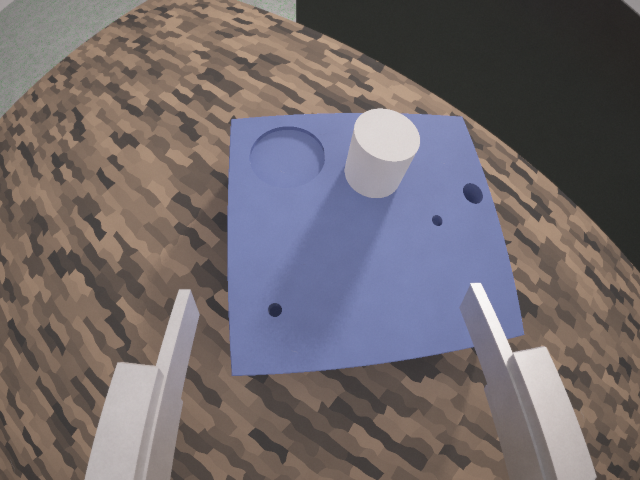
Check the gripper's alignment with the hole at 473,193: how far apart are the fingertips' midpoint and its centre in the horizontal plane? 13 centimeters
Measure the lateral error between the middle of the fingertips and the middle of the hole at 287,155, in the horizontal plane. 10 centimeters
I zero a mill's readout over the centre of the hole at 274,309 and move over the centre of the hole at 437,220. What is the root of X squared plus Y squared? 11 centimeters
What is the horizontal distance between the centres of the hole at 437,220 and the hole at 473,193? 4 centimeters
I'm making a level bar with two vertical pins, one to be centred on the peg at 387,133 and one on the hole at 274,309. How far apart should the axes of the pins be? 10 centimeters
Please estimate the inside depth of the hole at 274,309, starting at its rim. 1 centimeter
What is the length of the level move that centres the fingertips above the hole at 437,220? 9 centimeters
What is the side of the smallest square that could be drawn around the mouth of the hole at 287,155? 5 centimeters
